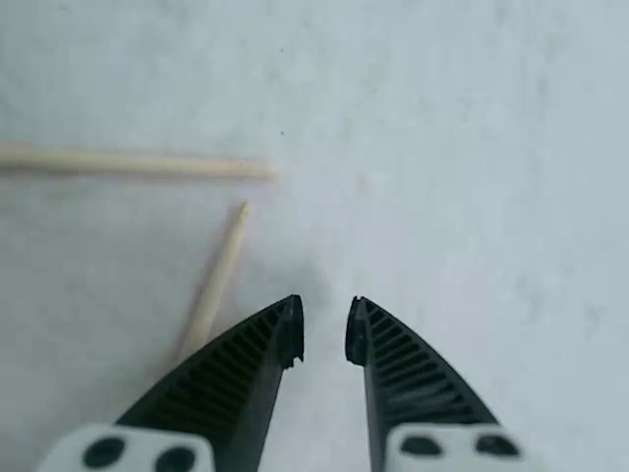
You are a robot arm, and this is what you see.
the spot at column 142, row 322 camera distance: 14.9 centimeters
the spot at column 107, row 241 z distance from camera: 14.4 centimeters
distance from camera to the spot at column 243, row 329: 11.2 centimeters
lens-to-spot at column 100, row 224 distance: 14.2 centimeters
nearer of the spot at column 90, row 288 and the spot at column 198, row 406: the spot at column 198, row 406
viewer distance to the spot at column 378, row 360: 10.1 centimeters
